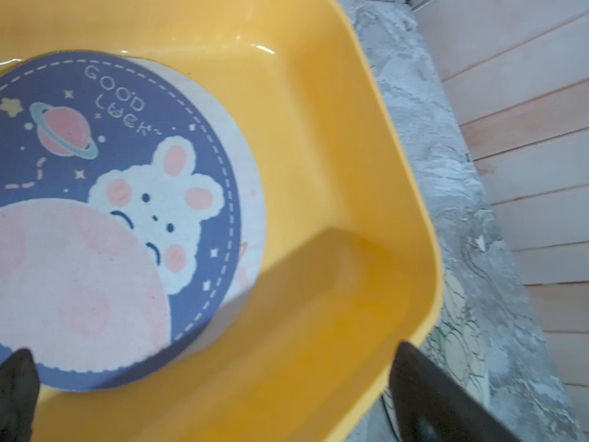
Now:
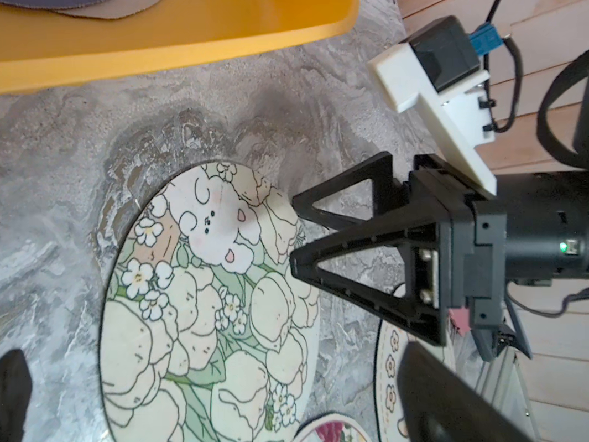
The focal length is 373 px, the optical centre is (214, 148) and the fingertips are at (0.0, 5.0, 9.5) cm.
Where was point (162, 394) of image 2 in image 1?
out of view
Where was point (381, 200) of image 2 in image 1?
out of view
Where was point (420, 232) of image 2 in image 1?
out of view
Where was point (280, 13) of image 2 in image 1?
[360, 263]
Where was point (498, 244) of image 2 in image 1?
out of view
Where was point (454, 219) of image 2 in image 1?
out of view
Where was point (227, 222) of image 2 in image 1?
out of view
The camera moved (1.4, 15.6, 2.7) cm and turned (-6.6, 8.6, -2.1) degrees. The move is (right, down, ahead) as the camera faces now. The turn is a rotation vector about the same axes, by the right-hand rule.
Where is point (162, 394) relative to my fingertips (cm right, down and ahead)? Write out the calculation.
In image 1: out of view, so can't triangulate
Estimated depth ~ 19.3 cm
Right of the camera ~ -2.7 cm
Down from the camera ~ 11.9 cm
Offset = (right, down, depth) - fingertips = (-2.7, 11.9, 19.3) - (0.0, 5.0, 9.5) = (-2.7, 6.9, 9.8) cm
Would the fingertips close on that exact spot? no
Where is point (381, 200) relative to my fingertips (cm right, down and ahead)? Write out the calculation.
In image 1: out of view, so can't triangulate
Estimated depth ~ 24.7 cm
Right of the camera ~ 11.1 cm
Down from the camera ~ 3.2 cm
Offset = (right, down, depth) - fingertips = (11.1, 3.2, 24.7) - (0.0, 5.0, 9.5) = (11.1, -1.8, 15.2) cm
Would the fingertips close on that exact spot? no
